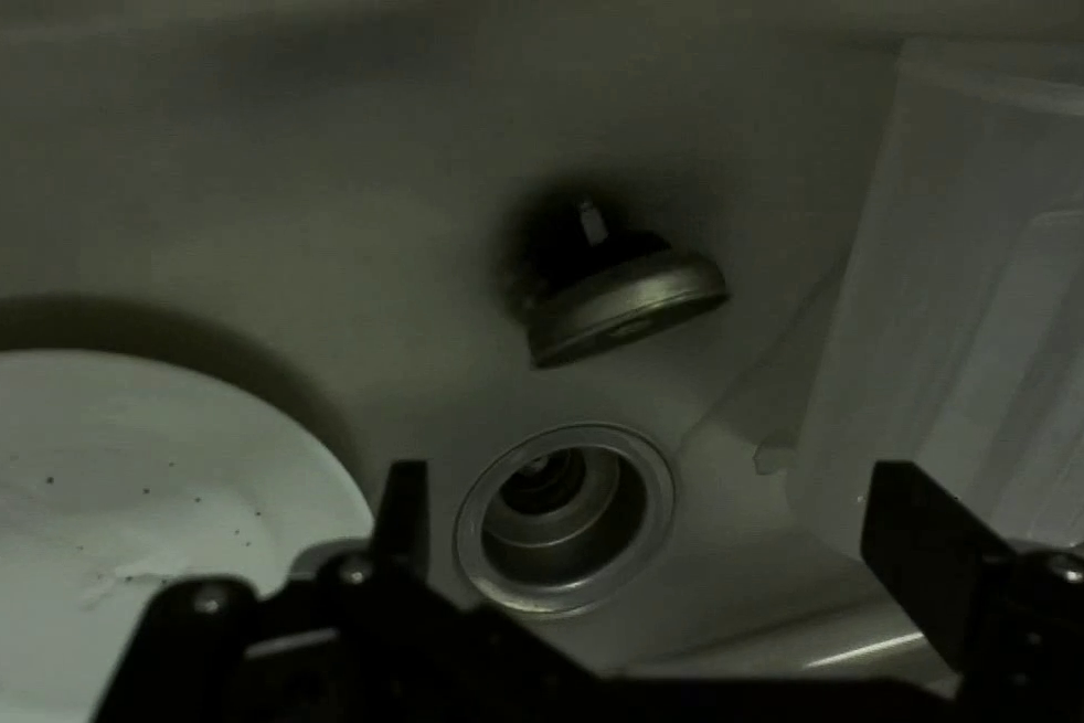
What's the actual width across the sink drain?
11.2 centimeters

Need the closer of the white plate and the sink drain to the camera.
The white plate

